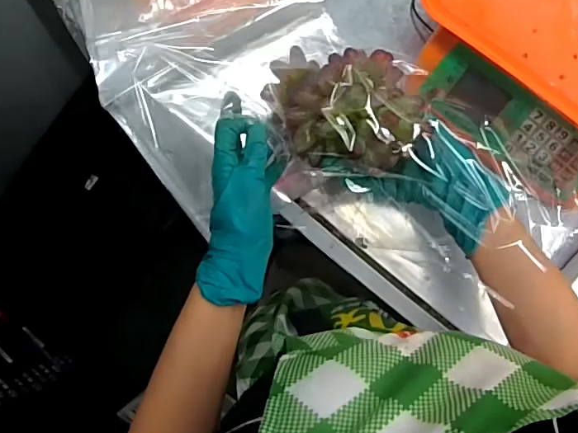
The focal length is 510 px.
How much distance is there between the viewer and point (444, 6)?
394mm

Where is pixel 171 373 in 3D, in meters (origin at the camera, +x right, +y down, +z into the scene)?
(-0.091, 0.121, 0.370)

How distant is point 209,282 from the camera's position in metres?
0.38

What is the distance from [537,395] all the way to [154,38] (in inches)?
19.20

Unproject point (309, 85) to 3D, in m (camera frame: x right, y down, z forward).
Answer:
(0.016, -0.107, 0.404)

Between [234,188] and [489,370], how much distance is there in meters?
0.22

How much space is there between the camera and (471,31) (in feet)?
1.29

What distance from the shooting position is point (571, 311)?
33.6 centimetres

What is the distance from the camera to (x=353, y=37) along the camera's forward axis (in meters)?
0.52

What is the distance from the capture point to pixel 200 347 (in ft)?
1.22

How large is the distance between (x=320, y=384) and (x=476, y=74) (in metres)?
0.34

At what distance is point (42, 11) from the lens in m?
0.81

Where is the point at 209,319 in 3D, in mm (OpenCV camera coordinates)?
(-60, 78, 376)

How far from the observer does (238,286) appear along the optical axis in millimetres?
377

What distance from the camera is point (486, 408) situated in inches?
8.20
